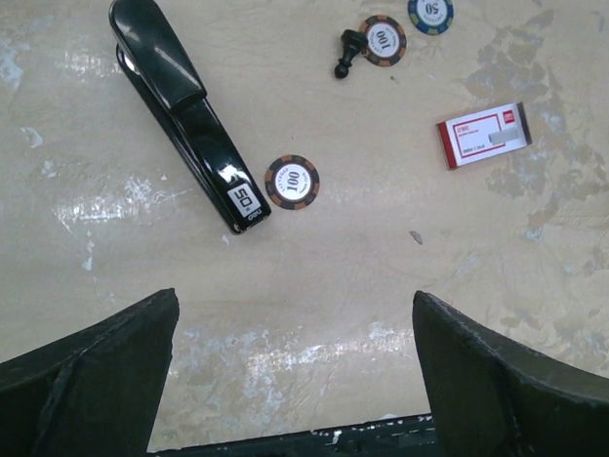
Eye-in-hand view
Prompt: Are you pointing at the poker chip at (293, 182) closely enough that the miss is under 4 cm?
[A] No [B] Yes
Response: [A] No

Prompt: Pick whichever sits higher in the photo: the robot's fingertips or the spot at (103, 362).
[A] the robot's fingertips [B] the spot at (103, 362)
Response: [A] the robot's fingertips

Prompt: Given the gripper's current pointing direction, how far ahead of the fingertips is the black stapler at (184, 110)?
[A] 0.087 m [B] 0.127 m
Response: [B] 0.127 m

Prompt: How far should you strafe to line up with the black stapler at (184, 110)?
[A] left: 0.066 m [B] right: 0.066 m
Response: [A] left: 0.066 m

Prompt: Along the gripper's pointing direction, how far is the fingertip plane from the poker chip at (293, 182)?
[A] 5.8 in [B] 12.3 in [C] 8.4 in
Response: [A] 5.8 in

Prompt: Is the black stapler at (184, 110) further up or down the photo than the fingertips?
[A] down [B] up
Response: [B] up

